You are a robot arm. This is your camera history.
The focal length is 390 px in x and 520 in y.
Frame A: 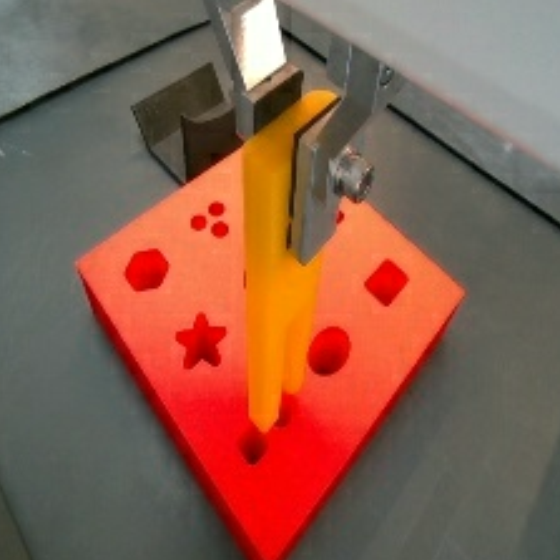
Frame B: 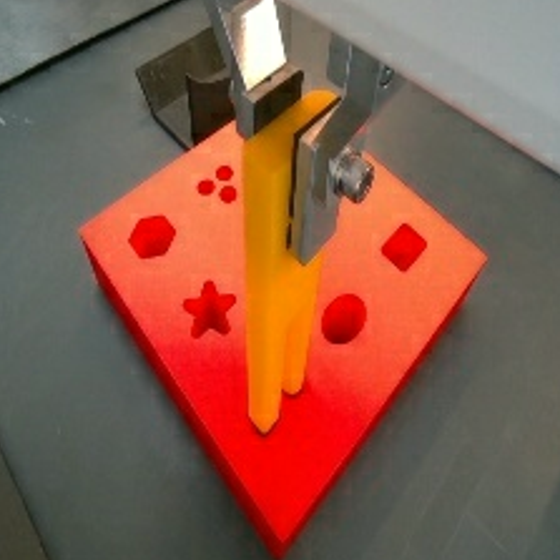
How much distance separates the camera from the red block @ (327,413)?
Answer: about 24.4 cm
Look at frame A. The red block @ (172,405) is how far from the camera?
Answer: about 25.8 cm
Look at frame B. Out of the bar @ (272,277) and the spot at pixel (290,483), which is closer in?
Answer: the bar @ (272,277)
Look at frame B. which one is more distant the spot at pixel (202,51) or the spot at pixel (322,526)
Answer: the spot at pixel (202,51)
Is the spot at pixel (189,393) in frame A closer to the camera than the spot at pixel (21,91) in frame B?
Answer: yes
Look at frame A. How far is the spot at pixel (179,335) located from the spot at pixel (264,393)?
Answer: about 10.7 cm
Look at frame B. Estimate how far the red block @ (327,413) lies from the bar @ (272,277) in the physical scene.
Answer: about 11.7 cm
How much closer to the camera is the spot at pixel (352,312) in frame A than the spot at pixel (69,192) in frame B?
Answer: 7.5 cm
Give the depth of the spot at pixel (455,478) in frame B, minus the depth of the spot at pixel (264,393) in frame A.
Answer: 7.5 cm
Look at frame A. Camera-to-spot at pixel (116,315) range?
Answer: about 28.9 cm
